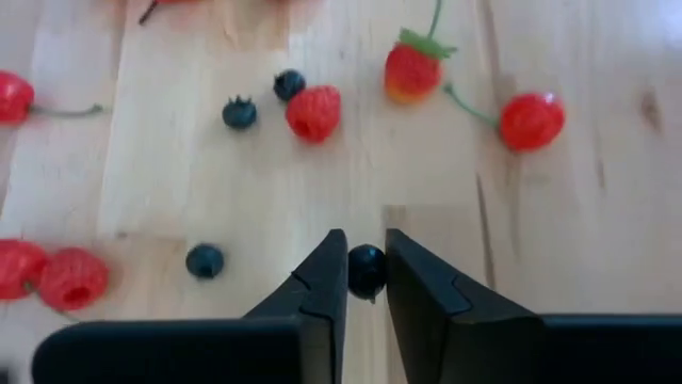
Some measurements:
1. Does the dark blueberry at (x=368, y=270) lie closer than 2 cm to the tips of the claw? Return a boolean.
True
